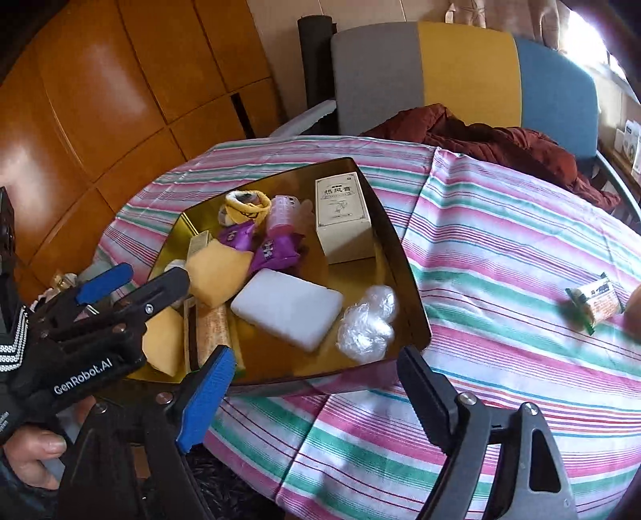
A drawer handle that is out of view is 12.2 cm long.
1. Estimate the extra distance from the camera to the surface at (x=218, y=78) compared with the surface at (x=113, y=200). [cm] Return JSON.
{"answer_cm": 17.4}
2. Which one is closer up, the gold tray located at (x=400, y=258) or the cream box located at (x=341, y=216)? Return JSON.
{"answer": "gold tray"}
3. Guess how far the surface at (x=314, y=292) is from the lens. [cm] Return JSON.
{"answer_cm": 21.6}
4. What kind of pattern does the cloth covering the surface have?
The cloth has a pattern of multicoloured stripes.
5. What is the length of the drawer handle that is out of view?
The drawer handle is 12.2 cm long.
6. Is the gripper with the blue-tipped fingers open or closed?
The gripper is open, with its two blue tips held apart.
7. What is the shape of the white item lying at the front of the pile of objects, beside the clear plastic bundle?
It is a rectangular block with rounded corners.
8. How far does the camera sit from the surface at (x=424, y=98)? [cm] Return JSON.
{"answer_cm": 66.2}
